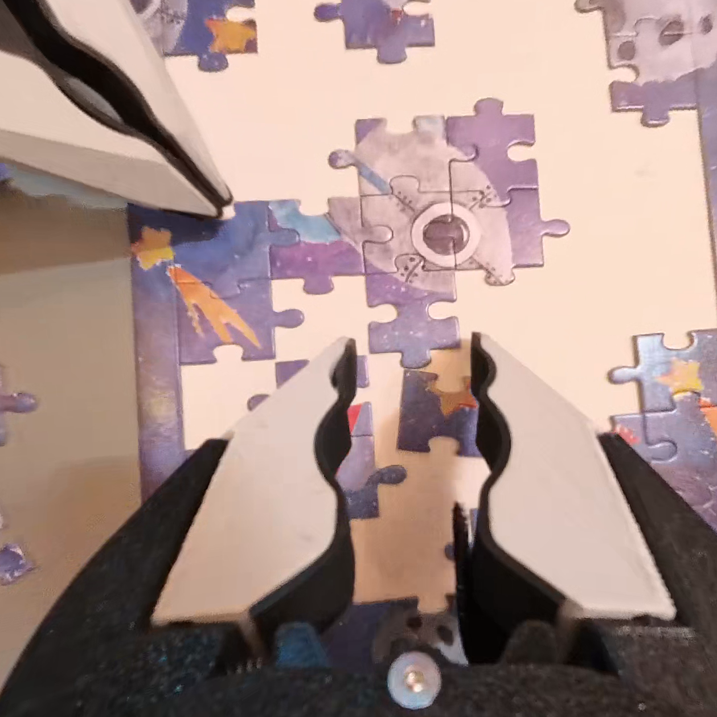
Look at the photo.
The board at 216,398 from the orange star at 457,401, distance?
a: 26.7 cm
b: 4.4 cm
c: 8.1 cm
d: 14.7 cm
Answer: c: 8.1 cm
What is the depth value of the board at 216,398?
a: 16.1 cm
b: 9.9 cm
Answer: a: 16.1 cm
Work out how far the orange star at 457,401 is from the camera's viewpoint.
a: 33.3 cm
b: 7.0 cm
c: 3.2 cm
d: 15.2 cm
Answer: d: 15.2 cm
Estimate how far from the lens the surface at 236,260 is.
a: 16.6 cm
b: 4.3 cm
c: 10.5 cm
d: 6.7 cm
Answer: a: 16.6 cm
